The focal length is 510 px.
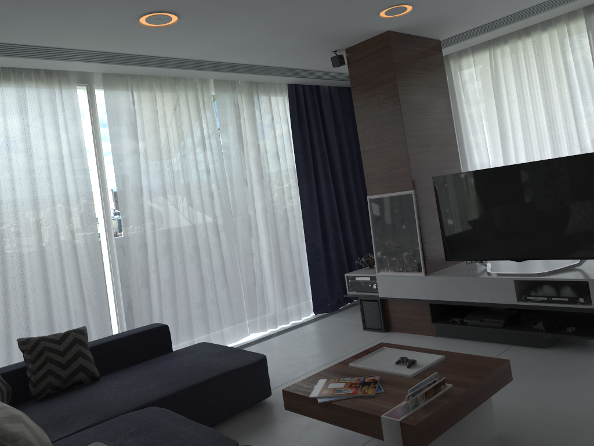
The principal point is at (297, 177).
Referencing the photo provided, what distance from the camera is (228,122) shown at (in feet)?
17.0

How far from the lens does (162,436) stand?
89.5 inches

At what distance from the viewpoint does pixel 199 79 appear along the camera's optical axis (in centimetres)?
494

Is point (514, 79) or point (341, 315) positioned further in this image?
point (341, 315)

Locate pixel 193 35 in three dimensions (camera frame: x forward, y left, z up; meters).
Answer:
(3.72, 0.75, 1.03)

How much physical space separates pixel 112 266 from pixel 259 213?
5.12 feet

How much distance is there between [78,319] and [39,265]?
0.53 m

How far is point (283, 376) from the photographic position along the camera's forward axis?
3.77m

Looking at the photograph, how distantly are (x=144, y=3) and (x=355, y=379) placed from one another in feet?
7.91

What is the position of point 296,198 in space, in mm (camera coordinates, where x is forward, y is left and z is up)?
(5620, 10, -237)

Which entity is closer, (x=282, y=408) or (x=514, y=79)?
(x=282, y=408)

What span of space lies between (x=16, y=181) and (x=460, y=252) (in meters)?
3.48

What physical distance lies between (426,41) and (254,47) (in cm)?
158

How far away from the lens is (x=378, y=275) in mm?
4510

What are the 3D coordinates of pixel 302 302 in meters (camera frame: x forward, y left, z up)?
(5.50, -0.06, -1.35)

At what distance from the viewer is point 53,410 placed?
2755mm

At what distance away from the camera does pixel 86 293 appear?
4.08m

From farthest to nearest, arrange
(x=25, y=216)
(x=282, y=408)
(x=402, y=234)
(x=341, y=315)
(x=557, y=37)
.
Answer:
(x=341, y=315)
(x=557, y=37)
(x=402, y=234)
(x=25, y=216)
(x=282, y=408)

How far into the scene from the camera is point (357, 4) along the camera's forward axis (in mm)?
3576

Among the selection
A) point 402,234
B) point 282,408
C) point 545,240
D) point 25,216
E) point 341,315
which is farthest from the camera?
point 341,315

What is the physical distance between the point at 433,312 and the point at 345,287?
1854mm

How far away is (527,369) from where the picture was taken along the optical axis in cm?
322

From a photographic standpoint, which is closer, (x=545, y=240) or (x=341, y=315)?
(x=545, y=240)
